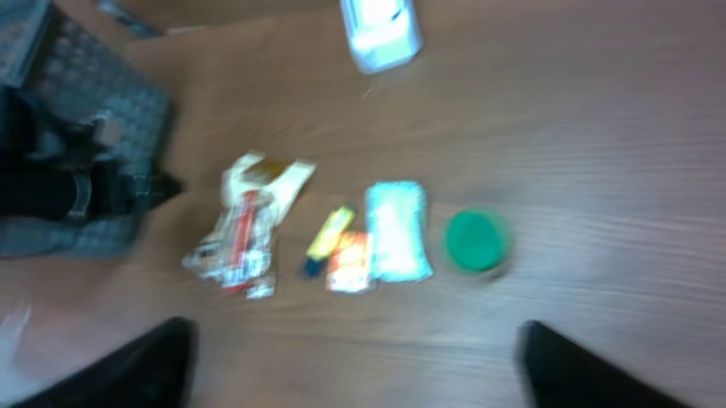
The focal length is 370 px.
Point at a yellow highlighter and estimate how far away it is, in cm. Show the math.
Position in the image: (338, 220)
Opposite edges: (306, 273), (347, 207)
Span in pixels = sqrt((347 - 306)^2 + (273 - 207)^2) = 78 px
True span: about 11.6 cm
Depth = focal length * true span / span in pixels = 370 * 11.6 / 78 = 55.0 cm
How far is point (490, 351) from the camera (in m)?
0.417
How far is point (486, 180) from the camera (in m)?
0.474
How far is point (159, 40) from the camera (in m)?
0.899
